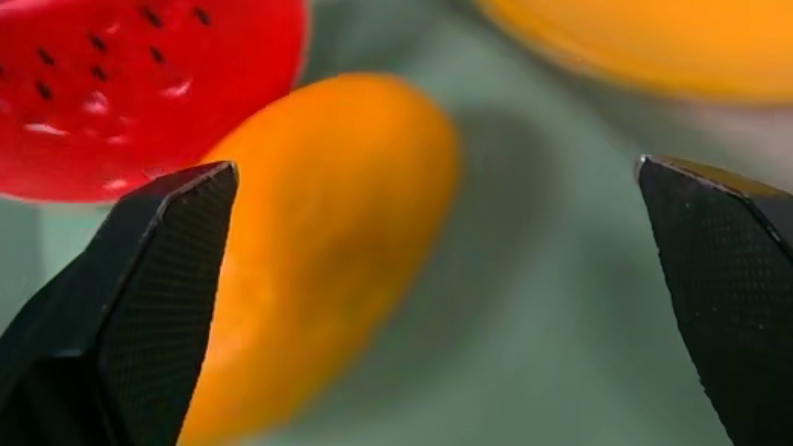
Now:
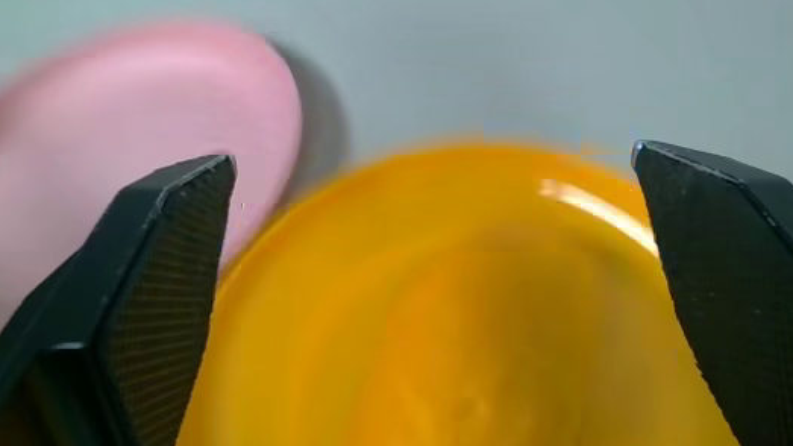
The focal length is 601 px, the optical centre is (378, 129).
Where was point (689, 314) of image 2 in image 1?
on the gripper
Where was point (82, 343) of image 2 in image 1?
on the gripper
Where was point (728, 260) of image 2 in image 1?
on the gripper
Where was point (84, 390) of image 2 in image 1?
on the gripper
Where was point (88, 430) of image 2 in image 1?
on the gripper
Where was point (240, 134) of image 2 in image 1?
out of view
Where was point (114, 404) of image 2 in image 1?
on the gripper
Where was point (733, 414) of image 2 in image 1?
on the gripper
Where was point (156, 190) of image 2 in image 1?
on the gripper
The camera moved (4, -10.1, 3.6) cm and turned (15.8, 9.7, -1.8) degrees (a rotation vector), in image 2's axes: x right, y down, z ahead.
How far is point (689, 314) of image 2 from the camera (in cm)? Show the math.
Same point in image 1: it moves with the camera, so can't triangulate
Depth by eye ≈ 8.5 cm
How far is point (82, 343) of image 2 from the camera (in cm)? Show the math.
Same point in image 1: it moves with the camera, so can't triangulate
Depth by eye ≈ 5.6 cm
